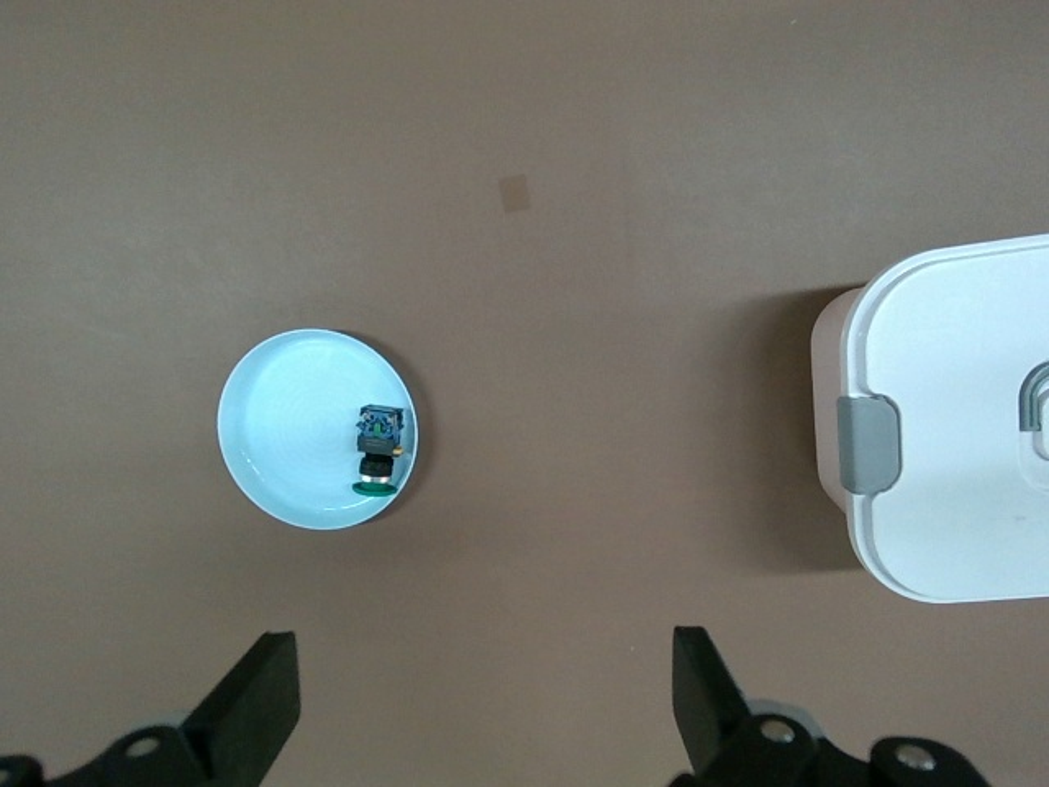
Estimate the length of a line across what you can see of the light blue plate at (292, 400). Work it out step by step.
Actual size ≈ 18.3 cm
Edge pixels: (317, 330), (317, 528)
Size in pixels = 528 - 330 = 198 px
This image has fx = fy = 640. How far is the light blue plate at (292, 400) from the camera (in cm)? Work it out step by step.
Distance from the camera = focal length · actual size / size in pixels = 640 · 18.3 / 198 = 59.2 cm
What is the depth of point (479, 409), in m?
0.58
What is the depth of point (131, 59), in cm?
55.1
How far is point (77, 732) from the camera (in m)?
0.65
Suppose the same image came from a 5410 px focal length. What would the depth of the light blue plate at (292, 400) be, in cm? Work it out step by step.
Distance from the camera = focal length · actual size / size in pixels = 5410 · 18.3 / 198 = 500.0 cm
